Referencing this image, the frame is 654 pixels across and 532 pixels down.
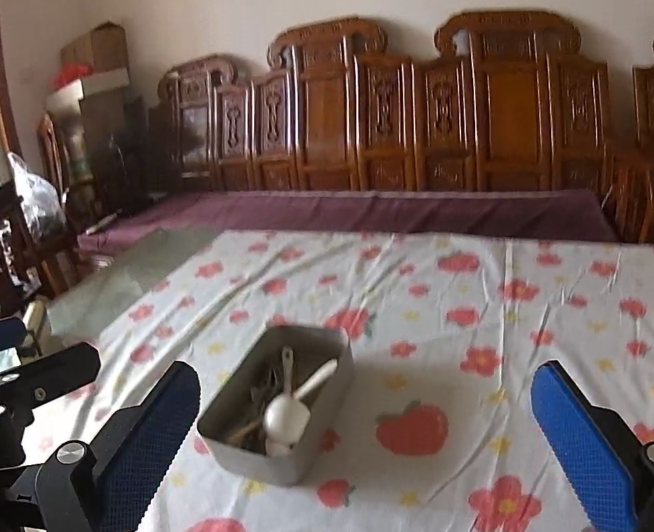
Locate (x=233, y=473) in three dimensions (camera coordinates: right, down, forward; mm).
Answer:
(-107, 227, 404)

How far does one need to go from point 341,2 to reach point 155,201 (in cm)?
125.1

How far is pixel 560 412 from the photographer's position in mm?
93

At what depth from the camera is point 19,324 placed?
0.677ft

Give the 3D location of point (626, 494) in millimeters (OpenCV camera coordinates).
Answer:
(59, 47, 57)

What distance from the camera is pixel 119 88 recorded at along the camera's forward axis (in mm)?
1858

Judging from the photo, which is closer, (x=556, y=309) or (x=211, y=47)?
(x=556, y=309)

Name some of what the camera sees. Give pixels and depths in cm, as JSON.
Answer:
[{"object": "tin", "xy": [260, 459], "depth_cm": 36.3}, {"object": "white spoon", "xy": [286, 414], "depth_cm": 42.9}]

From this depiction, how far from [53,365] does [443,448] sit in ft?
1.228

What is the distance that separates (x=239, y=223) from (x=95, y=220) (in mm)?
868

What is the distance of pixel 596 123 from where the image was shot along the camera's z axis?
42.97 inches

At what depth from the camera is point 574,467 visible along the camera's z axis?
81 millimetres

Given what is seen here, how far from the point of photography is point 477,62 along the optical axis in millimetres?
1220

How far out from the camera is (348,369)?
1.624 feet

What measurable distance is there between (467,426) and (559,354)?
0.565ft

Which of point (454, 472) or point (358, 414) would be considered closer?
point (454, 472)

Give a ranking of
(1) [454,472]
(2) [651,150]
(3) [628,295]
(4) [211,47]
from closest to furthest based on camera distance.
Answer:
(1) [454,472] < (3) [628,295] < (2) [651,150] < (4) [211,47]

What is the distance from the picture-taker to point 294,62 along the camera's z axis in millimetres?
1519
